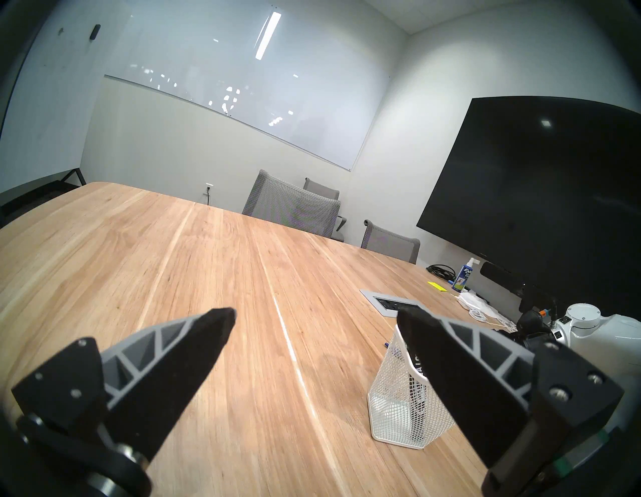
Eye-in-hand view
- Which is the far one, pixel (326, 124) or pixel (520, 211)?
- Pixel (326, 124).
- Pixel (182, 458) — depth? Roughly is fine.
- 157 millimeters.
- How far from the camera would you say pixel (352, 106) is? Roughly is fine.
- 2582 millimeters.
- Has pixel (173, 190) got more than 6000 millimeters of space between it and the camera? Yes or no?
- No.
